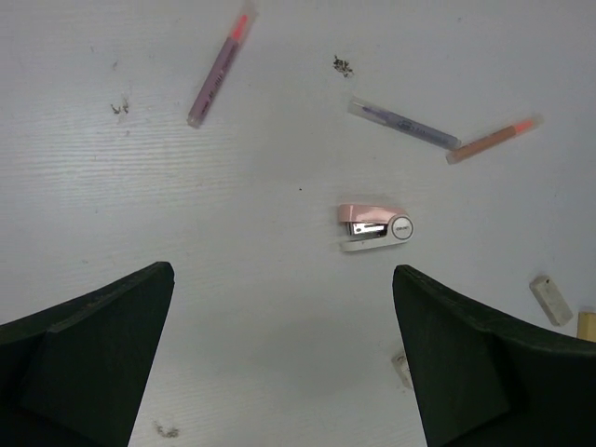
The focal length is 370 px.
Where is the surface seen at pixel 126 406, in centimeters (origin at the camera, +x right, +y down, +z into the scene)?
(-5.1, 5.4, 11.0)

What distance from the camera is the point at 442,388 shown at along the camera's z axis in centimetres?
9.9

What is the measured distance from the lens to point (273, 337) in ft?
1.06

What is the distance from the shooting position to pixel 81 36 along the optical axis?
29.1cm

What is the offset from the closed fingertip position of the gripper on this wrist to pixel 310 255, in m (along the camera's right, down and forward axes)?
(0.020, 0.007, 0.181)

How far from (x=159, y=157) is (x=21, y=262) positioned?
0.13 metres

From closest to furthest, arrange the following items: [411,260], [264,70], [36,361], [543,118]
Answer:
[36,361] → [264,70] → [411,260] → [543,118]

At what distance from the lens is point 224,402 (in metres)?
0.31

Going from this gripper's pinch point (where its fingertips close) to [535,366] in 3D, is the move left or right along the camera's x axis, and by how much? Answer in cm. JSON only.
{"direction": "right", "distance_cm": 4.7}

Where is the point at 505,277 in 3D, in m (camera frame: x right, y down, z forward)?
(0.219, 0.050, 0.375)

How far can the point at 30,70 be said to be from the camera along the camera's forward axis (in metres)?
0.28

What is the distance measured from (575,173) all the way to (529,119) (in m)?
0.08

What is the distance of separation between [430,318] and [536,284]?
0.34 m

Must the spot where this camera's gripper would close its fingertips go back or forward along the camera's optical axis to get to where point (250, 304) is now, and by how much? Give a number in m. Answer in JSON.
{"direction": "forward", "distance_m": 0.169}

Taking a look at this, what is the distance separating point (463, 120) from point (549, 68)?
0.13 meters

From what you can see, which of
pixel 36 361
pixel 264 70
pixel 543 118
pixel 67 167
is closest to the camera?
pixel 36 361

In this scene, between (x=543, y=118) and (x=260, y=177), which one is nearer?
(x=260, y=177)

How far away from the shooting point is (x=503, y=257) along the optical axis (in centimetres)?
37.5

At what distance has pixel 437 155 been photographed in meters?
0.36

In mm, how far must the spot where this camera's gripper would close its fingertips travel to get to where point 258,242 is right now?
173

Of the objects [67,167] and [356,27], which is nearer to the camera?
[67,167]

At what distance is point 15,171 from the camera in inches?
11.03

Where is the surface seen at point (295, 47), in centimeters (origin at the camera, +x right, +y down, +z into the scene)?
(0.1, -16.6, 33.0)

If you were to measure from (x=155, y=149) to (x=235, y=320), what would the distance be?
0.16m

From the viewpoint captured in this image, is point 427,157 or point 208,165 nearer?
point 208,165

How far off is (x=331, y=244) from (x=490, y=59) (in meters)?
0.26

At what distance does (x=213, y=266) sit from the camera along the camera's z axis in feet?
1.02
